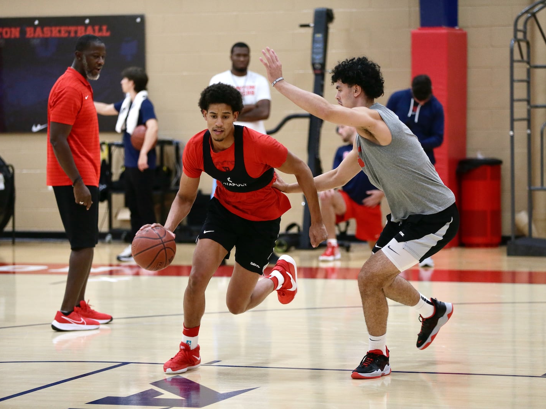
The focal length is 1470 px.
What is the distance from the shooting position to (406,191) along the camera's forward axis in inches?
263

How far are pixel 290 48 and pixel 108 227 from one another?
3.10 m

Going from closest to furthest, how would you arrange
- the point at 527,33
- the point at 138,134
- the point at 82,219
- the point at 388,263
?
the point at 388,263 → the point at 82,219 → the point at 138,134 → the point at 527,33

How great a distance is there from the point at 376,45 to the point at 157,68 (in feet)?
9.39

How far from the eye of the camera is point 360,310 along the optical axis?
31.9 ft

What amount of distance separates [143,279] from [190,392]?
6630 millimetres

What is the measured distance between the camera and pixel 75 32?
60.4 ft

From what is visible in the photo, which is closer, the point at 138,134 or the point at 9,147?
the point at 138,134

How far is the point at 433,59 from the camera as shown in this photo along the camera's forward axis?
631 inches

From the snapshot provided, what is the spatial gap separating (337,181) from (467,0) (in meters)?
9.97

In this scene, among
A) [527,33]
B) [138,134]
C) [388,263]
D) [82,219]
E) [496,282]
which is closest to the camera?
[388,263]

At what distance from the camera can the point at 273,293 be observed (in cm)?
1148

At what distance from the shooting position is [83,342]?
8.05 m

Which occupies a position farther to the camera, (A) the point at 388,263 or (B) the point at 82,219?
(B) the point at 82,219

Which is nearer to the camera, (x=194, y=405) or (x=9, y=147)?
(x=194, y=405)

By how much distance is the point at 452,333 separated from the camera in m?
8.26

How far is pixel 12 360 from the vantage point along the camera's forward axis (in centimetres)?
723

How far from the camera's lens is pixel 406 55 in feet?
56.2

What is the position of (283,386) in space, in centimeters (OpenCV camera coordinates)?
(4, 76, 618)

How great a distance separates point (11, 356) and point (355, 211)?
25.5ft

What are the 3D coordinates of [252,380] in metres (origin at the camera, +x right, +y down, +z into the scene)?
(-0.09, 0.76, 6.38)

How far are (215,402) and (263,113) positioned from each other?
7.55m

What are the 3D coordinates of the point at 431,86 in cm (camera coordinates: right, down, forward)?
(145, -108, 1352)
